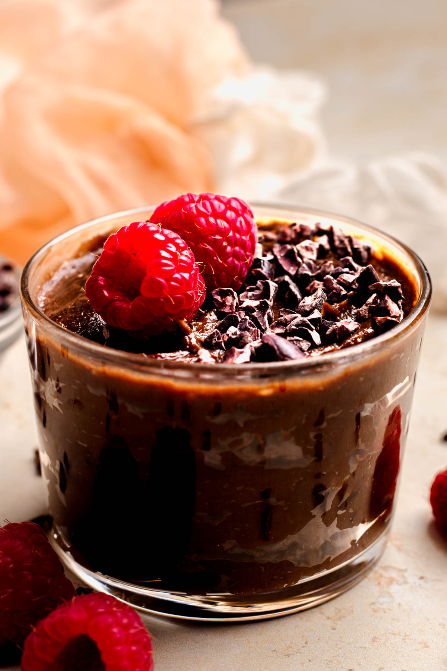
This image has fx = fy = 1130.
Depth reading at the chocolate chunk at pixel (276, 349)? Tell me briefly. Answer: The chocolate chunk at pixel (276, 349) sits 21.1cm from the camera.
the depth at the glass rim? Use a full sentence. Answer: As far as I can tell, the glass rim is 20.3cm from the camera.
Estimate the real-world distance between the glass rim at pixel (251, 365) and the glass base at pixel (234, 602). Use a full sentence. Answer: The distance of the glass rim at pixel (251, 365) from the glass base at pixel (234, 602) is about 5.5cm.
